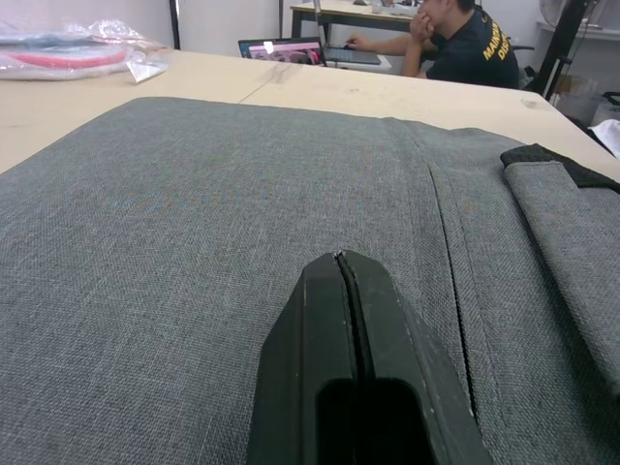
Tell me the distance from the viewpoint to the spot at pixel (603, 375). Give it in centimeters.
8.0 cm

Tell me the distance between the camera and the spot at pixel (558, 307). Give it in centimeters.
10.4 cm

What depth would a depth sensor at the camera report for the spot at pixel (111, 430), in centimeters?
7.4 cm

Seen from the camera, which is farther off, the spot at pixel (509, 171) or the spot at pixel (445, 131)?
the spot at pixel (445, 131)

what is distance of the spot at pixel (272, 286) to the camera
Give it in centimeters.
10.4 cm

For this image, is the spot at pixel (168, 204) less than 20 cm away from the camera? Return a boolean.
true

